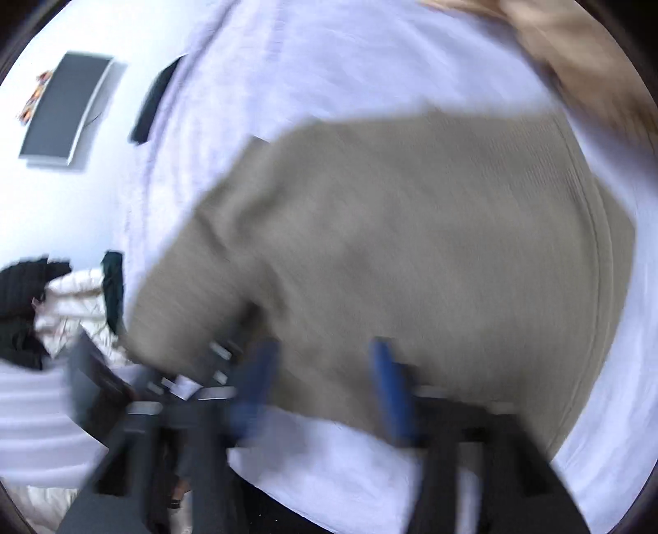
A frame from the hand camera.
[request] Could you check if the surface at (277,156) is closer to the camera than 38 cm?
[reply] yes
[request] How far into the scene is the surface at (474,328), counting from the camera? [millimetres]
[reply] about 153 mm
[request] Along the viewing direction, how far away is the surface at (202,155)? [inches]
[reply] about 13.5 in
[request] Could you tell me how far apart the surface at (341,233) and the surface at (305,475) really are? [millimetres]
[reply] about 263 mm
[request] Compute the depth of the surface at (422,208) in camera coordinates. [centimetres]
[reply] about 17.5 cm
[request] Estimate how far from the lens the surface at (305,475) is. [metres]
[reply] about 0.224 m
